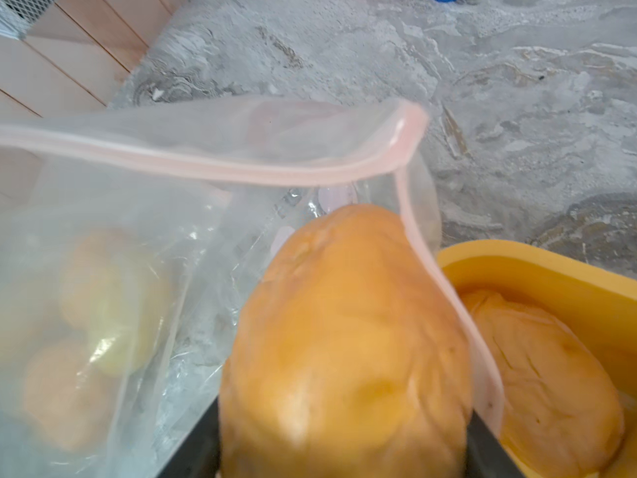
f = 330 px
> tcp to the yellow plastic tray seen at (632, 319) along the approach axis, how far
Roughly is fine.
It's 0.04 metres.
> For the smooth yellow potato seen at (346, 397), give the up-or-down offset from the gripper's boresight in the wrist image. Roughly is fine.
Nudge it 0.03 metres up.
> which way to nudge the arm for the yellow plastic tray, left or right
My answer: right.
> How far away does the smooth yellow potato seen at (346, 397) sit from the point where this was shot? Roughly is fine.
The smooth yellow potato seen at (346, 397) sits about 0.06 metres away.
